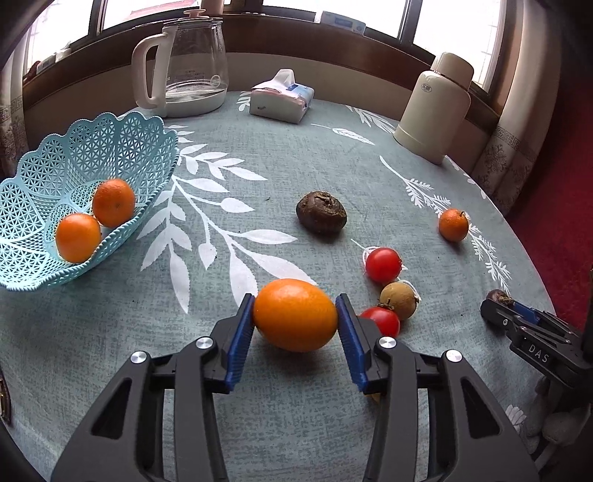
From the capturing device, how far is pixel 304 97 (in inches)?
13.02

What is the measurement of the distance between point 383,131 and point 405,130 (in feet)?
0.19

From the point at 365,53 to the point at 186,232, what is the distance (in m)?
0.65

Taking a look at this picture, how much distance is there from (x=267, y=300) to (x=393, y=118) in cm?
73.0

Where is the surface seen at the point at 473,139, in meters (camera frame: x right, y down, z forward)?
(0.752, -0.432, 0.661)

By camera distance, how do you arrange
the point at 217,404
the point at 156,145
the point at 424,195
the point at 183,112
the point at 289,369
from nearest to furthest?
1. the point at 217,404
2. the point at 289,369
3. the point at 156,145
4. the point at 424,195
5. the point at 183,112

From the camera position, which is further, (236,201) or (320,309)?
(236,201)

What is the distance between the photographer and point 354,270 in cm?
17.1

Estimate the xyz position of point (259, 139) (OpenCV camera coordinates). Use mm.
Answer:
(-45, -132, 270)

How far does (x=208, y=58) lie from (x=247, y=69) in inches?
8.64

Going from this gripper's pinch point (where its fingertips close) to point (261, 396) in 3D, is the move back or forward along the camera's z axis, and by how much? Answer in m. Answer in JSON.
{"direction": "back", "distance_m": 0.031}

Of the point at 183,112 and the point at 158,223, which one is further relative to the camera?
the point at 183,112

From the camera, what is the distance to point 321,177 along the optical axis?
0.804 ft

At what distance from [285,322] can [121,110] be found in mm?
731

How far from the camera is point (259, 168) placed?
23.5cm

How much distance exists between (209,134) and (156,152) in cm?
10.9

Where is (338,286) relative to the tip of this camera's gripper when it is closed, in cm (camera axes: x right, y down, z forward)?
(3.2, -0.4, 2.9)

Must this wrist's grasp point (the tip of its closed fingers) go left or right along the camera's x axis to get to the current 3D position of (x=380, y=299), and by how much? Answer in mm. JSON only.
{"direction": "right", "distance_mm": 60}

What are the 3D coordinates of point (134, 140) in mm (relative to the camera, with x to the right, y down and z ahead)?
(-171, -110, 181)

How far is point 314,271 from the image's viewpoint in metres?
0.16

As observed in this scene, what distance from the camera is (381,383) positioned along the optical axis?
2.42 inches

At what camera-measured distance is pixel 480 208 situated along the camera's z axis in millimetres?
306

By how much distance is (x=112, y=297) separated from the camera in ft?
0.37

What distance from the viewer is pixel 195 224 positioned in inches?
6.70

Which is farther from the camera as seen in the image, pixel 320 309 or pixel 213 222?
pixel 213 222

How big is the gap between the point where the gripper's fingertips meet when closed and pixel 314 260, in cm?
4.8

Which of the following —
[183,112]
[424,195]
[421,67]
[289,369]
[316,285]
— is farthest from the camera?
[421,67]
